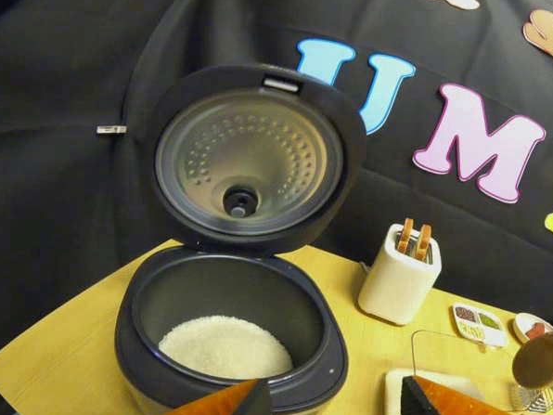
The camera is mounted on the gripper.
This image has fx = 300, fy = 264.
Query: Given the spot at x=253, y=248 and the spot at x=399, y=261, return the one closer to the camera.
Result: spot at x=253, y=248
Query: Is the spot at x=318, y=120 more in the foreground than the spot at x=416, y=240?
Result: Yes.
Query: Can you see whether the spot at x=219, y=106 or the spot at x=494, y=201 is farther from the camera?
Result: spot at x=494, y=201
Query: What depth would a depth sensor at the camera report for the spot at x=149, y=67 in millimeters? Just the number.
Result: 807
